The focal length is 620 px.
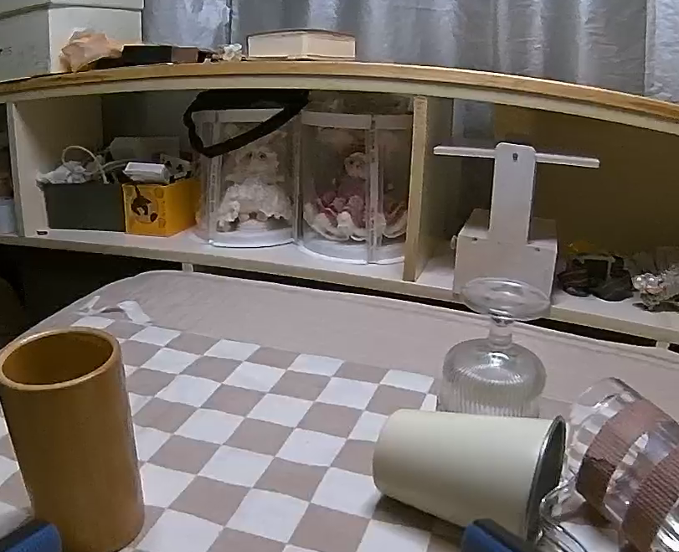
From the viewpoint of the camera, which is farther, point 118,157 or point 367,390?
point 118,157

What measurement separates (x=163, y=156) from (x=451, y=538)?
34.44 inches

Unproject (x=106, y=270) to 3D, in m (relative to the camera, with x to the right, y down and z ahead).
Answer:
(-0.407, -0.016, 1.050)

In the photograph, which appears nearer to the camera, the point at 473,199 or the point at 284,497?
the point at 284,497

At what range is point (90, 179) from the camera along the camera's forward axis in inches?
41.61

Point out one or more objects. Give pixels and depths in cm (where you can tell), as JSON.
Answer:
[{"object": "cream cup", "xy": [466, 468], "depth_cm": 33.1}, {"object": "stemmed glass", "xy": [494, 354]}]

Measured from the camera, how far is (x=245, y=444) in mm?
435

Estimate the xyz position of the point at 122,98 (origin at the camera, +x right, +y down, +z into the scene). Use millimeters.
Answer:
(-432, -377, 1198)

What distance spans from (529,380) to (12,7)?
981mm

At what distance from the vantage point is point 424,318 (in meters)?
0.754

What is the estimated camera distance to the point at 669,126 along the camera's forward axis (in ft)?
2.200

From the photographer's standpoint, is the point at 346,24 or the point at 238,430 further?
the point at 346,24

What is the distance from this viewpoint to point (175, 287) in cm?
85.1

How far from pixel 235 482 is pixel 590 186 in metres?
0.785

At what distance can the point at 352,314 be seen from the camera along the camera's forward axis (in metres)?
0.756

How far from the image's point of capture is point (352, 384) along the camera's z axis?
20.30 inches

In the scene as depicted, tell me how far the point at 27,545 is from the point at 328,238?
84.9 cm

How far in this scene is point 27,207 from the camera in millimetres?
1037
